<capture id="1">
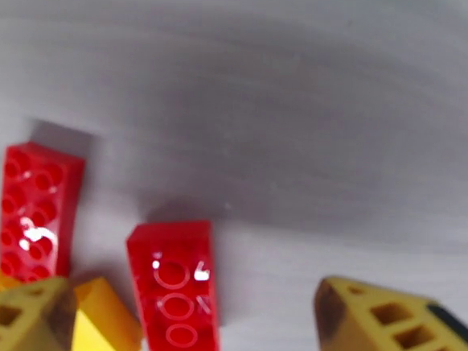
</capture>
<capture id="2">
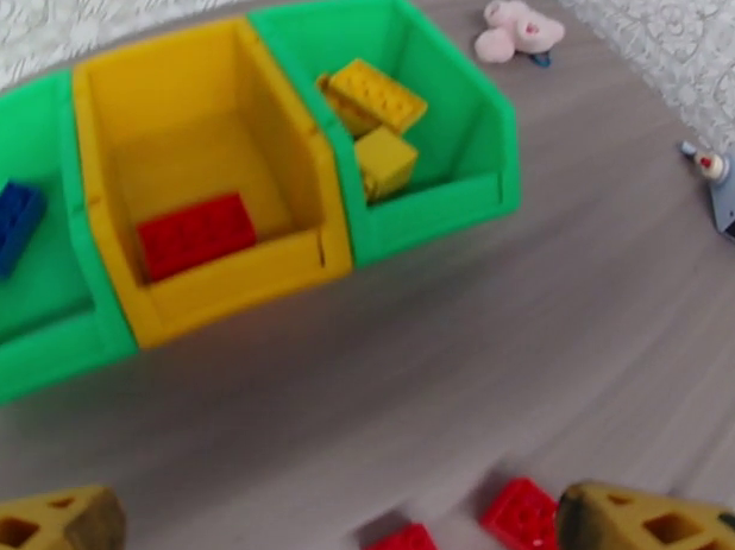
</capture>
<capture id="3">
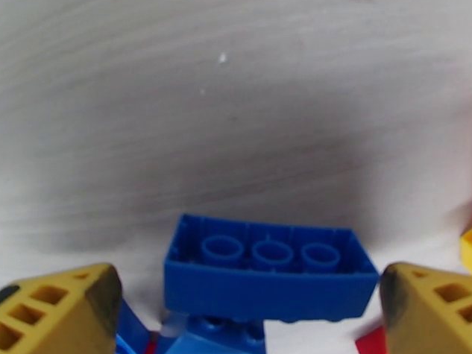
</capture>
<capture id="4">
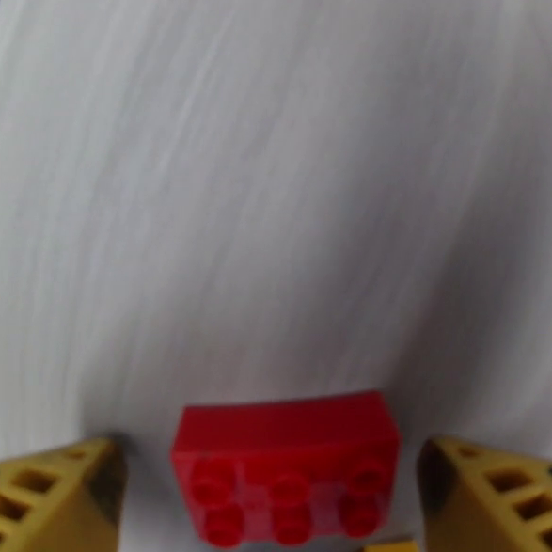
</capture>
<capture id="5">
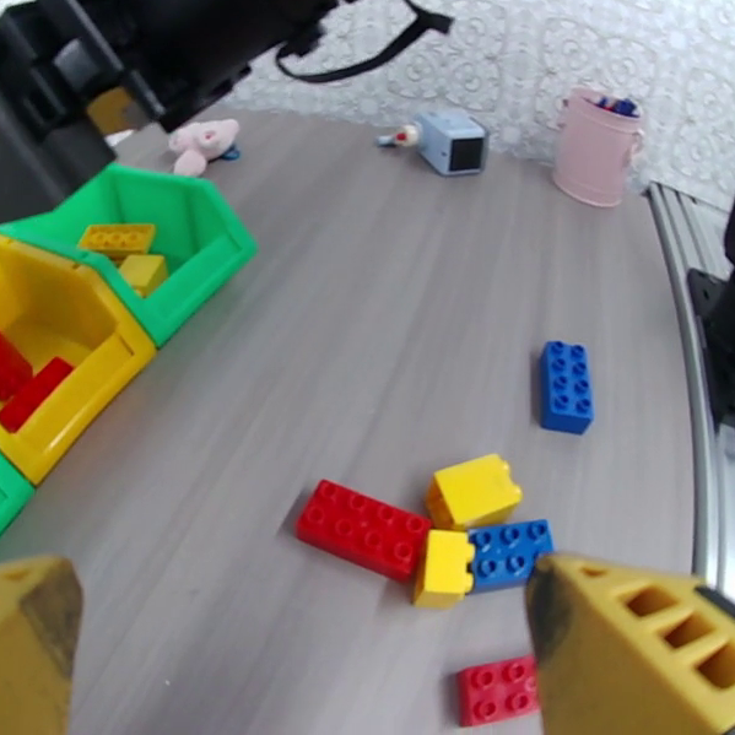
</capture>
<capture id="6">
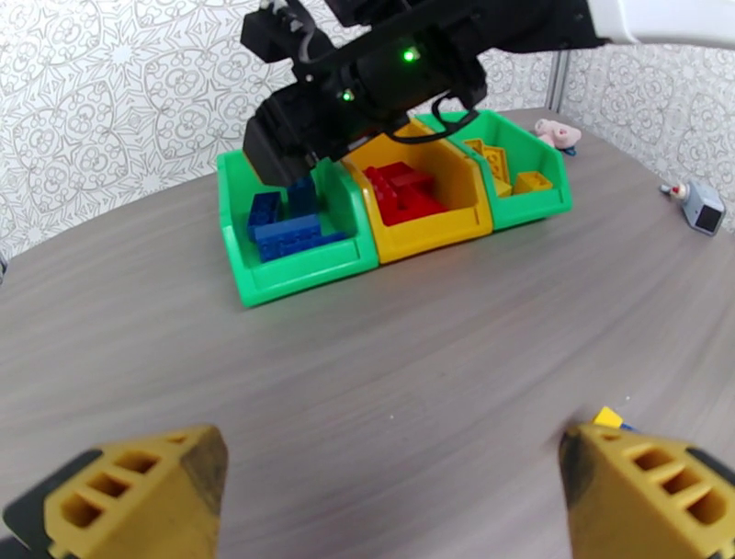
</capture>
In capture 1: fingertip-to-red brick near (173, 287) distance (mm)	35
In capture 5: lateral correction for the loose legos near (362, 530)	right
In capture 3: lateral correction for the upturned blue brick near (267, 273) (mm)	4 to the right
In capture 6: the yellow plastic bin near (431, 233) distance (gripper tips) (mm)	268
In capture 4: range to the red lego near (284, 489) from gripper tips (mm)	17
